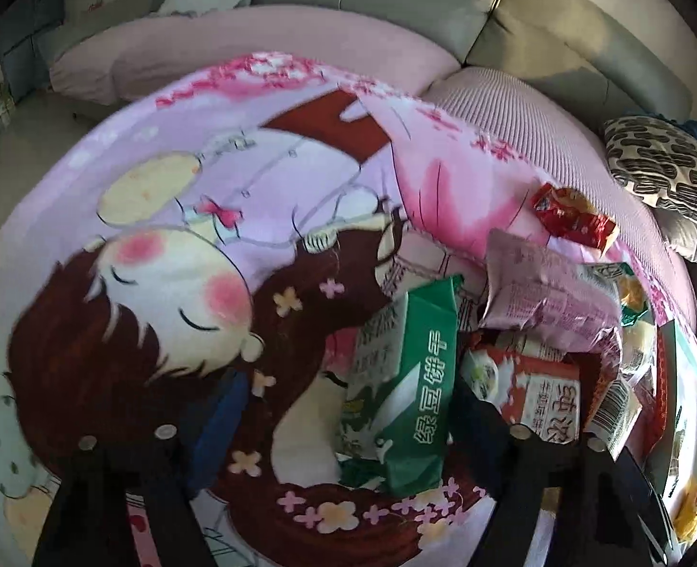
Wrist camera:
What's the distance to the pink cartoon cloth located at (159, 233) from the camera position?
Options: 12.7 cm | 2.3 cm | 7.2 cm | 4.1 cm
12.7 cm
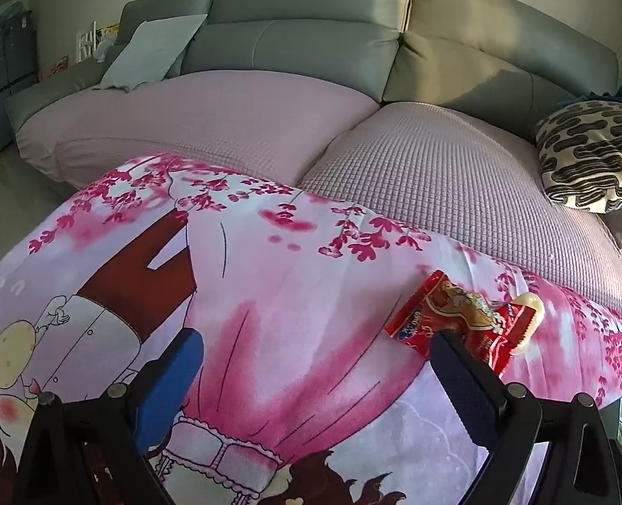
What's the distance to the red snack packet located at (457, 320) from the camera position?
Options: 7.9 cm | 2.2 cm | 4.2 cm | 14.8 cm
14.8 cm
